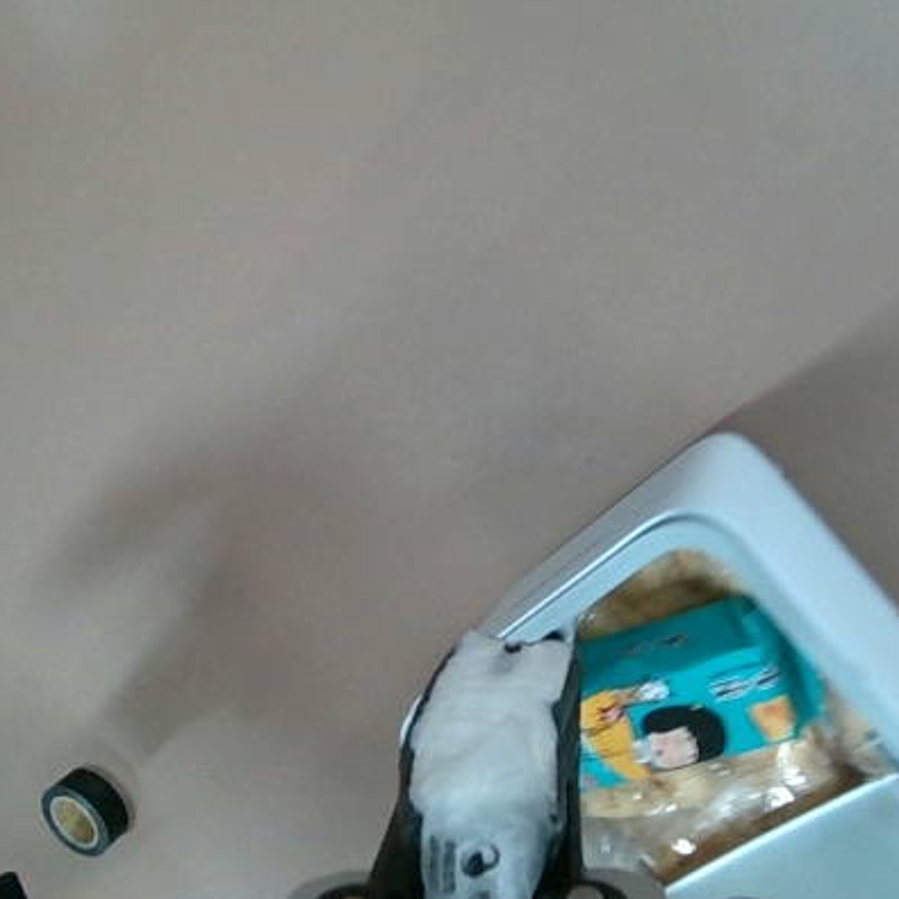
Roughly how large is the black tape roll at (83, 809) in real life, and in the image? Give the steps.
True size ~ 5.1 cm
Opposite edges: (56, 783), (114, 841)
Size in pixels = sqrt((114 - 56)**2 + (841 - 783)**2) = 82 px
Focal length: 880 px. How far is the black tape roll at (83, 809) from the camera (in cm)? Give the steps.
Distance from the camera = focal length * true size / size in pixels = 880 * 5.1 / 82 = 54.7 cm
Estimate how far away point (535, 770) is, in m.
0.13
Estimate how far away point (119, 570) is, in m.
0.49
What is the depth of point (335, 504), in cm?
43.1
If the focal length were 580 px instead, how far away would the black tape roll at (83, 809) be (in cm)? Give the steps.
Distance from the camera = focal length * true size / size in pixels = 580 * 5.1 / 82 = 36.1 cm
